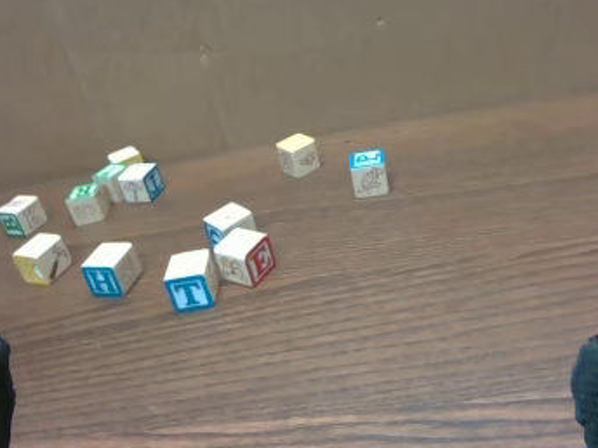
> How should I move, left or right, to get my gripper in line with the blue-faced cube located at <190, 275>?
left
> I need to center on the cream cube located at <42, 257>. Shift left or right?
left
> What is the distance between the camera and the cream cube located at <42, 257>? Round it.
approx. 47 cm
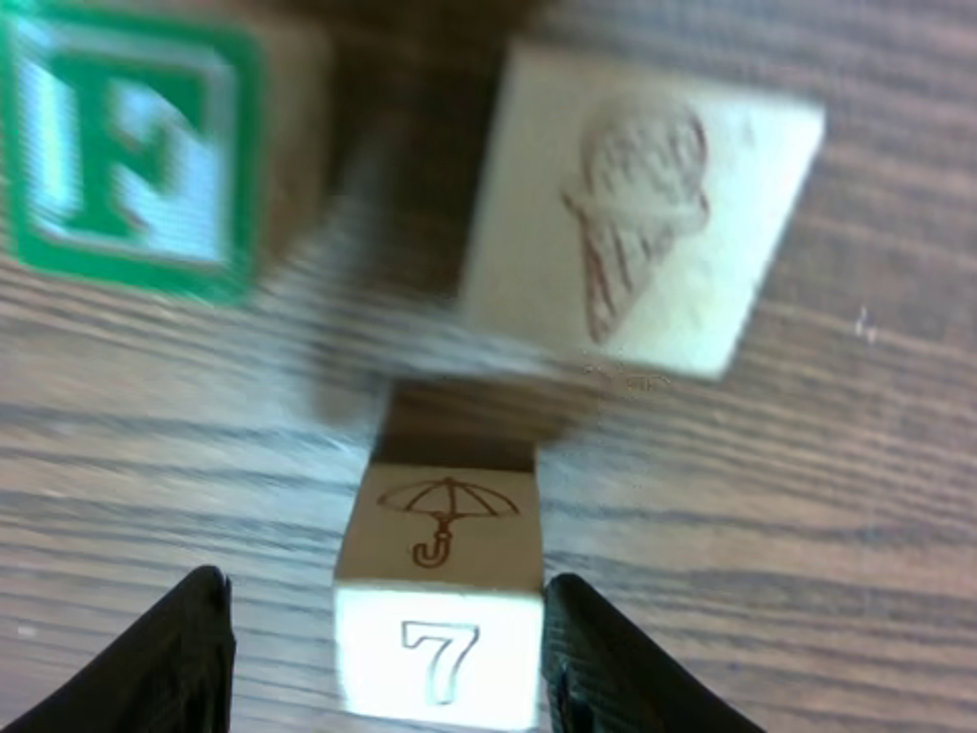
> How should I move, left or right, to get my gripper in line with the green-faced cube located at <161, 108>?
left
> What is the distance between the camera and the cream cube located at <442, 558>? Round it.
approx. 10 cm
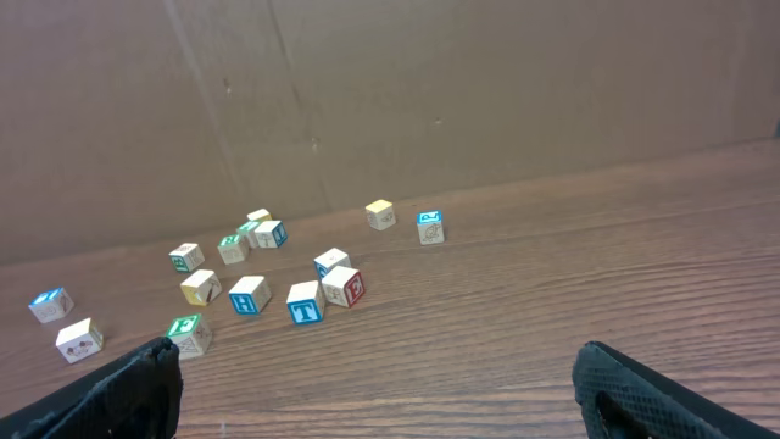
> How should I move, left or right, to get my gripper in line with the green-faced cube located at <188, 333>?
left
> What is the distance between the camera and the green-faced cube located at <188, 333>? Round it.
approx. 38 cm
